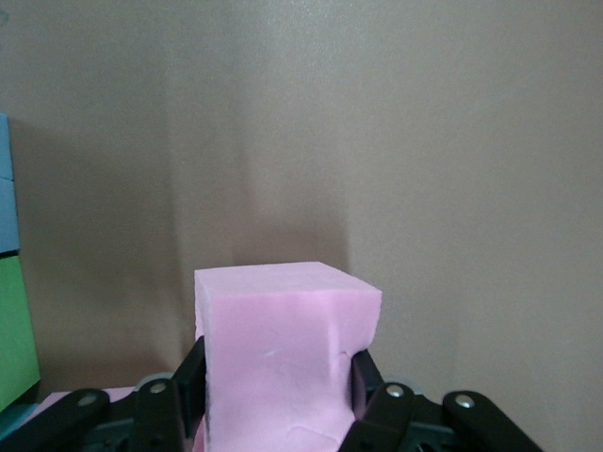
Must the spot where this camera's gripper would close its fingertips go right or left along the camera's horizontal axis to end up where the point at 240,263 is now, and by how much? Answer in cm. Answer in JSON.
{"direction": "left", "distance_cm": 2.1}

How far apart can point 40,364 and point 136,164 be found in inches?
4.20

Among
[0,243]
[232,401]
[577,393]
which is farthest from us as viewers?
[577,393]

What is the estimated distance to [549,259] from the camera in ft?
0.666

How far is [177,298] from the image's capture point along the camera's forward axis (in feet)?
0.585

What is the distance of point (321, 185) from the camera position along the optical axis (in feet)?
0.597

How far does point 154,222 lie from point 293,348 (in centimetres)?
9.3

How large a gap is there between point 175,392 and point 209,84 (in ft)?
0.433

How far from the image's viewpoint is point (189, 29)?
0.547 ft

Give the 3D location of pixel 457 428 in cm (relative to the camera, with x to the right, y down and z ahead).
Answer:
(4.2, 5.5, 10.0)

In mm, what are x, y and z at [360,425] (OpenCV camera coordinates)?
(14, 48, 90)

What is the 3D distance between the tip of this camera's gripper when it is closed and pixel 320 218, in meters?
0.073

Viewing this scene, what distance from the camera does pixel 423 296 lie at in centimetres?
19.5

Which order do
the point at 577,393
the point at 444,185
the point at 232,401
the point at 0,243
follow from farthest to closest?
1. the point at 577,393
2. the point at 444,185
3. the point at 0,243
4. the point at 232,401

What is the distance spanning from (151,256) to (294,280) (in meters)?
0.075

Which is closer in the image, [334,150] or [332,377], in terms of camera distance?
[332,377]

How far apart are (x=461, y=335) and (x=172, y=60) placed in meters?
0.204

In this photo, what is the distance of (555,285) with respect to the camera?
205 mm

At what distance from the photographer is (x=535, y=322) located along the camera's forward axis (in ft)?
0.676

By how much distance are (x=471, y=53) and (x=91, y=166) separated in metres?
0.194

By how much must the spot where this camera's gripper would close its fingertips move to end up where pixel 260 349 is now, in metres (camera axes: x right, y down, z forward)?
(-0.005, -0.021, -0.039)

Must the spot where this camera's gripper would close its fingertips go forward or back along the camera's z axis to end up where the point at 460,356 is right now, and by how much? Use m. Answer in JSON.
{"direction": "forward", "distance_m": 0.038}

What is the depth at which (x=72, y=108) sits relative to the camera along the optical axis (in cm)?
16.3

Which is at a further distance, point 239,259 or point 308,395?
point 239,259

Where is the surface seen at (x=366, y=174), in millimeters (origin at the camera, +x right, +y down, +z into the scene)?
(31, -28, 185)

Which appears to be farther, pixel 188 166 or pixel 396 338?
pixel 396 338

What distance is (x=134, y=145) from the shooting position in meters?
0.169
